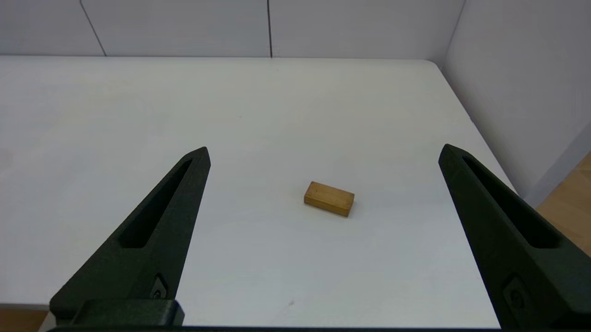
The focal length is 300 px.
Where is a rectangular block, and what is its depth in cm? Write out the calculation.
Position in the image: (329, 198)
Edge pixels: (306, 191), (352, 206)
Size in pixels = √((352 − 306)² + (206 − 191)²) = 48 px
Real size ≈ 5.7 cm
Depth = focal length × real size / size in pixels = 300 × 5.7 / 48 = 35.6 cm
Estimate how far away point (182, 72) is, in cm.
62.8
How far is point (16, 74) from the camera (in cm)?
61.1
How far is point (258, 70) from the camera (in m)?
0.633
